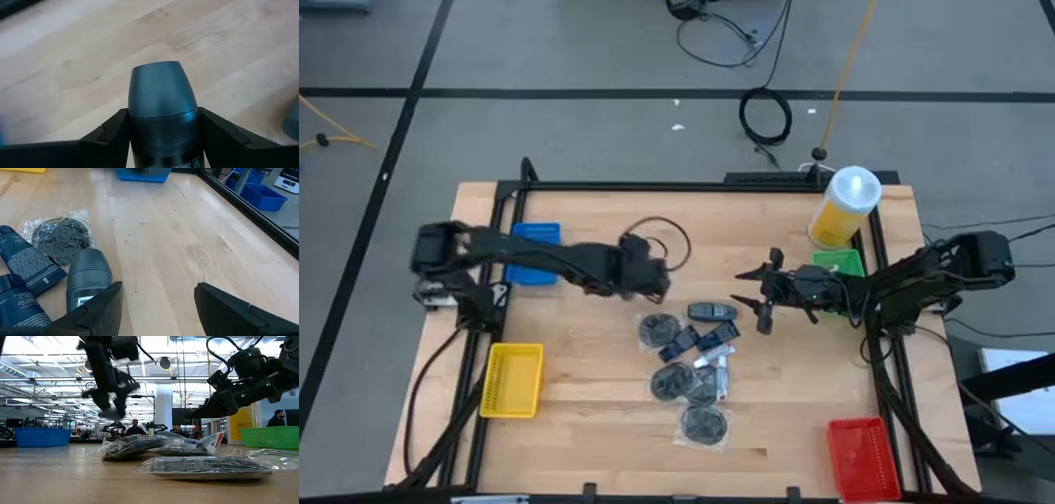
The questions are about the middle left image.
camera to the grey-capped bottle at (87, 281) distance pls
Answer: approximately 16.8 cm
Which is the closer of the two, the point at (202, 265) or the point at (21, 238)?
Answer: the point at (21, 238)
Which one is farther, camera-wise: the point at (254, 308) or the point at (60, 312)?
Answer: the point at (60, 312)
which is nearer, the point at (215, 193) or the point at (4, 238)
Answer: the point at (4, 238)
